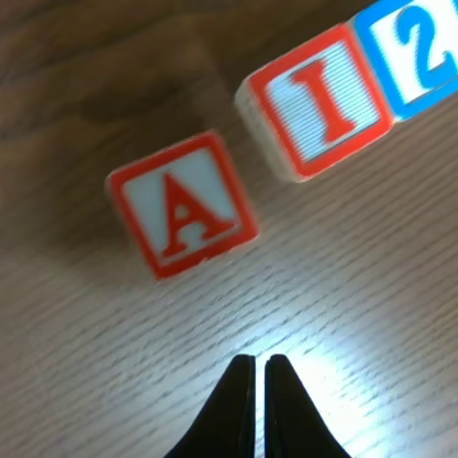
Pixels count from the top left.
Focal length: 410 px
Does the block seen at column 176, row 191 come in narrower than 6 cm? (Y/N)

Y

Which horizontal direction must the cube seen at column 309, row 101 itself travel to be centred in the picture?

Left

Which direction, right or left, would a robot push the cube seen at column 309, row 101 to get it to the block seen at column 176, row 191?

Left

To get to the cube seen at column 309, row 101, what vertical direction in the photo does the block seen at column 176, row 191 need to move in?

Up

